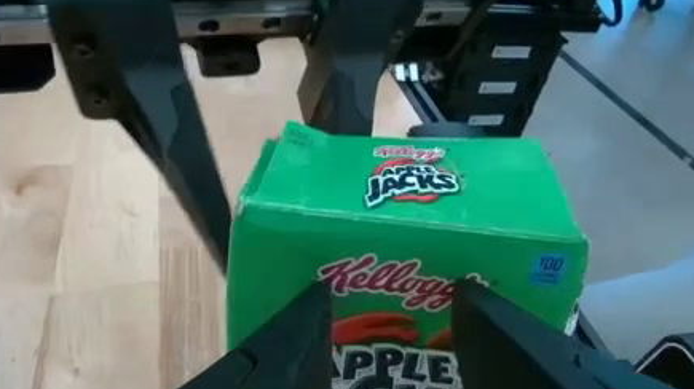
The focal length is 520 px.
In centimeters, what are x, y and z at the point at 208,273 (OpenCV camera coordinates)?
(-6.8, 3.9, 25.0)

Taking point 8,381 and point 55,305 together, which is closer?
point 8,381

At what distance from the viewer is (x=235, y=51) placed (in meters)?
0.18

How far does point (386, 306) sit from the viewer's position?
10.7 cm

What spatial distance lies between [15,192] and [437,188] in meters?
0.26

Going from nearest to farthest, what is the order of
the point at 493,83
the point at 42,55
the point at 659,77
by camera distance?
the point at 42,55 → the point at 493,83 → the point at 659,77

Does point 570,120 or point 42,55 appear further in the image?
point 570,120

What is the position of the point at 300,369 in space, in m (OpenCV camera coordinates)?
(-0.006, 0.024, 0.069)

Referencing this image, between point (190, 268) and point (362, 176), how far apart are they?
0.537 ft

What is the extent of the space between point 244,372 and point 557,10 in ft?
1.98

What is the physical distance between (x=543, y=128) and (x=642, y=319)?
1.65m

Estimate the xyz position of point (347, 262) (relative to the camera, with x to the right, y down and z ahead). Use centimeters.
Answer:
(0.0, 1.4, 10.4)

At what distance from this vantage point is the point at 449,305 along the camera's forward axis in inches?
4.25

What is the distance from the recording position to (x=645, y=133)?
2.20m

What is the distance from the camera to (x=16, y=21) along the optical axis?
0.14 metres

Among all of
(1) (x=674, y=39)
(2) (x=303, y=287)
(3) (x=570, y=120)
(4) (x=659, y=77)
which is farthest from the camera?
(1) (x=674, y=39)

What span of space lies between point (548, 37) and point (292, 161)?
534 millimetres

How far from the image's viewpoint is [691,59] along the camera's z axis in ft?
9.53

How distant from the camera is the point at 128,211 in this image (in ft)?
0.90

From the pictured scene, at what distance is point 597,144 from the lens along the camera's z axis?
81.98 inches

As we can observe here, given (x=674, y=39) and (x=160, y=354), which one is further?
(x=674, y=39)

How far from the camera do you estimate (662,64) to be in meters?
2.79

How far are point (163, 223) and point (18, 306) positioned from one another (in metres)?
0.08
